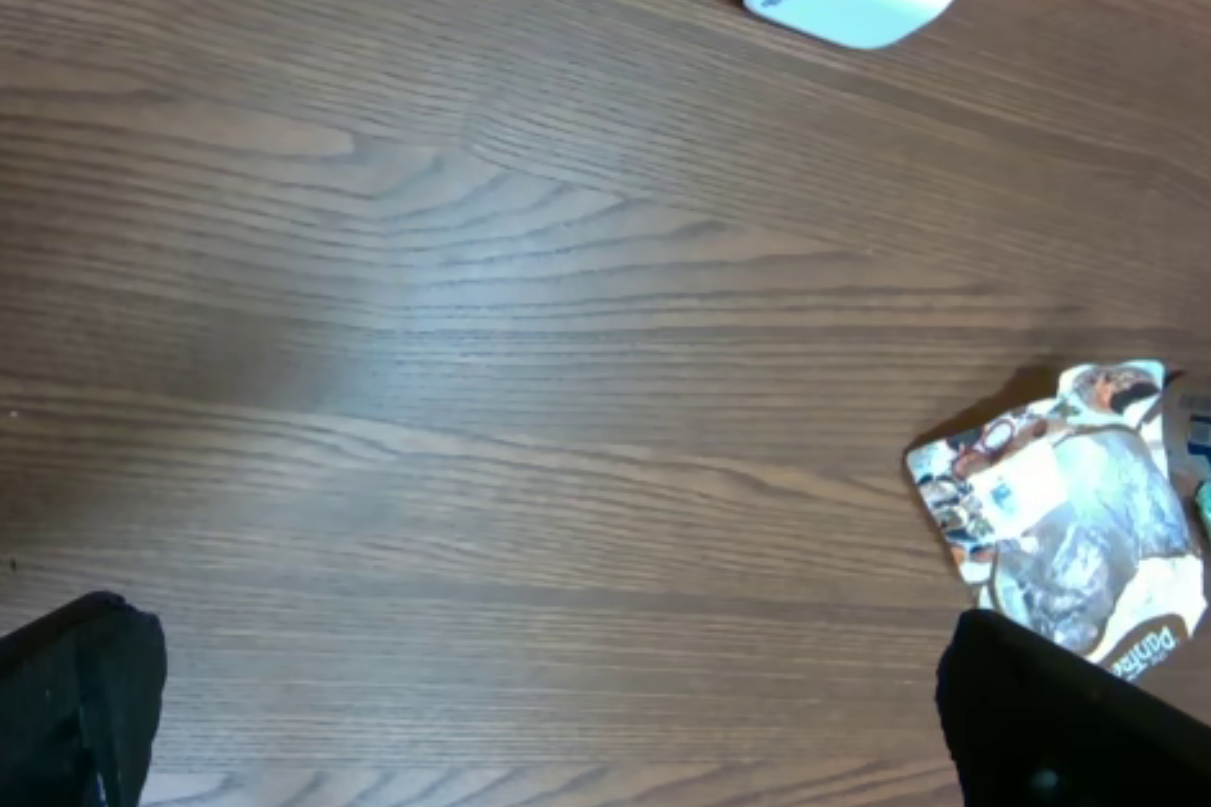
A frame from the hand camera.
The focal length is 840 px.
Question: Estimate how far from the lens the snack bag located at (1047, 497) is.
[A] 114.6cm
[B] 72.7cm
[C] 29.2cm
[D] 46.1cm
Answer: [D]

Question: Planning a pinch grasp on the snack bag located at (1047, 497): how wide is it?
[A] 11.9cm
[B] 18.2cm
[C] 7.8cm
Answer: [A]

